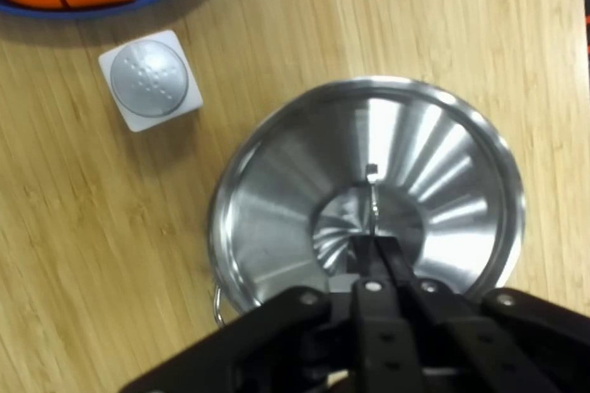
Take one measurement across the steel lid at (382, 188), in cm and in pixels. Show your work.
Physical size ~ 11.6 cm
Endpoints: (211, 200), (520, 179)
Size in pixels = sqrt((520 - 211)**2 + (200 - 179)**2) = 310 px
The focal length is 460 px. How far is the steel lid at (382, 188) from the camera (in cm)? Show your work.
Depth = focal length * physical size / size in pixels = 460 * 11.6 / 310 = 17.2 cm
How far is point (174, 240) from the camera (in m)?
0.274
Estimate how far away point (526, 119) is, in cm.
29.1
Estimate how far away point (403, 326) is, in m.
0.102
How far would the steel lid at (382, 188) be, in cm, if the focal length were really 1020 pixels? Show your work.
Depth = focal length * physical size / size in pixels = 1020 * 11.6 / 310 = 38.2 cm
